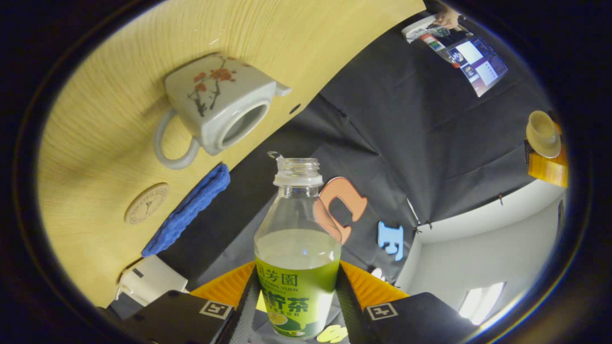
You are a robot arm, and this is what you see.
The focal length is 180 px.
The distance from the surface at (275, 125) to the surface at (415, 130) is 78.6 centimetres.
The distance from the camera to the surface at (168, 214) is 28.0 centimetres.
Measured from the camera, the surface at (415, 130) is 87.5 centimetres away.
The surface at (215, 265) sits 49.5 centimetres from the camera.
